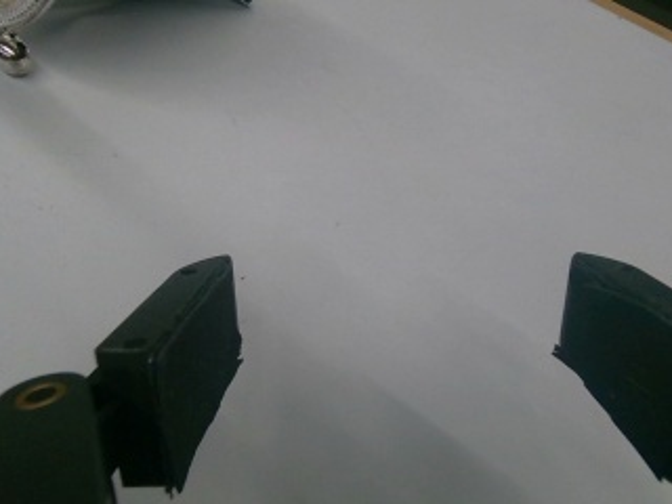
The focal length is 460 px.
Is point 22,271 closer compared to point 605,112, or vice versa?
point 22,271

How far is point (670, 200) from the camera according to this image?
0.210 metres

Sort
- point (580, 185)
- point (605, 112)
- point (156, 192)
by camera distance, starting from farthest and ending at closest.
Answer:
point (605, 112)
point (580, 185)
point (156, 192)

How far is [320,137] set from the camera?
184 mm

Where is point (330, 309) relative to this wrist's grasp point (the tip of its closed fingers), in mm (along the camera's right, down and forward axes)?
(-16, 11, 27)

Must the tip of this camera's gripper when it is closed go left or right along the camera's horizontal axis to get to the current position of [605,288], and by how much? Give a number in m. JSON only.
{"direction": "right", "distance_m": 0.033}

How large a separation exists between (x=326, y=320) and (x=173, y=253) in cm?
5.0

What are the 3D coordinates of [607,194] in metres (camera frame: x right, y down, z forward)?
(0.125, -0.027, 0.202)

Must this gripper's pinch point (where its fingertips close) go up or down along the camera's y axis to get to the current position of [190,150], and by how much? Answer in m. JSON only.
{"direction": "up", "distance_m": 0.043}

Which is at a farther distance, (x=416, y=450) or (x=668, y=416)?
(x=416, y=450)

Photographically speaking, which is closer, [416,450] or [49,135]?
[416,450]

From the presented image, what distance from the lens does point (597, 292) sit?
81 millimetres

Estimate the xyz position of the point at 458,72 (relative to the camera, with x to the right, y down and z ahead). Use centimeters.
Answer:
(6.5, -9.5, 23.7)

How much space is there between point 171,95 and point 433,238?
0.381 ft

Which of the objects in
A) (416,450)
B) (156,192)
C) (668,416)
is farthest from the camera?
(156,192)

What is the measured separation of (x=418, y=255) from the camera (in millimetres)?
158

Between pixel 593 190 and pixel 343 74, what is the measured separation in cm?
12.7

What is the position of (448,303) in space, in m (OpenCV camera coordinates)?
(0.037, 0.017, 0.149)

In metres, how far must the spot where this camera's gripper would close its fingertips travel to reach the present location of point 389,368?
0.034

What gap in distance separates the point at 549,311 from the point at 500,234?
34mm

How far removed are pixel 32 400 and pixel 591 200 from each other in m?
0.209

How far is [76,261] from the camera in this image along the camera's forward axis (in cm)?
13.2

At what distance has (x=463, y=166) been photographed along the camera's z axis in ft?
0.628

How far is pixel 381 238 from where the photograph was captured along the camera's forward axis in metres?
0.159

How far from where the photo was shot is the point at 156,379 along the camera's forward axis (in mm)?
64

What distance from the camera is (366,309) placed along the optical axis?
14.1 centimetres

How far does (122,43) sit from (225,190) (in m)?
0.092
